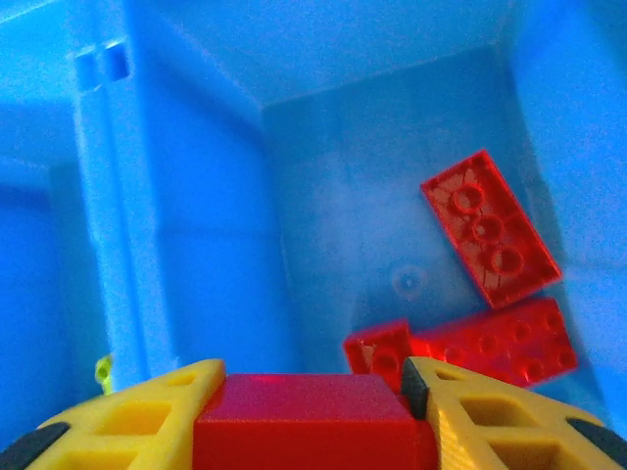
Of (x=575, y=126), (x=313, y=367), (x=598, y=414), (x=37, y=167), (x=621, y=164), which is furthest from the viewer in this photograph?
(x=37, y=167)

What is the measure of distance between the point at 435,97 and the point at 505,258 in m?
0.088

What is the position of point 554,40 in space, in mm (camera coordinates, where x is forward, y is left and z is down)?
(136, -88, -70)

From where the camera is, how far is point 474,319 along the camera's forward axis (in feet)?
0.567

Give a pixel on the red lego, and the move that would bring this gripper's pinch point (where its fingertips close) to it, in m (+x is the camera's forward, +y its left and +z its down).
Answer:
(309, 431), offset (-0.030, 0.001, -0.003)

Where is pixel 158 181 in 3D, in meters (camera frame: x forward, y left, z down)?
(0.115, 0.045, -0.016)

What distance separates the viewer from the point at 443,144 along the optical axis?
7.67 inches

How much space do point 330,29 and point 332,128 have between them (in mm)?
58

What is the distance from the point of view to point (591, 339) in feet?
0.490

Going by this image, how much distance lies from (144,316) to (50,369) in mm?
172

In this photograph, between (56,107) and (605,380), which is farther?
(56,107)

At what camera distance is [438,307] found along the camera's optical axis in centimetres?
19.3

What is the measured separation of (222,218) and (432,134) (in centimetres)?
11.6

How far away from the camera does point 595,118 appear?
12.0 centimetres

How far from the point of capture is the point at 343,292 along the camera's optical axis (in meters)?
0.204

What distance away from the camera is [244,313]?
0.498 ft

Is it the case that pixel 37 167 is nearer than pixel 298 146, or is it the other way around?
pixel 298 146

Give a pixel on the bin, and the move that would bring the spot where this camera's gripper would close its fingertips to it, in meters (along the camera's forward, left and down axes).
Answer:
(196,245), offset (0.035, 0.039, -0.032)

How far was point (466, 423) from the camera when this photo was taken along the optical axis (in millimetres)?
62
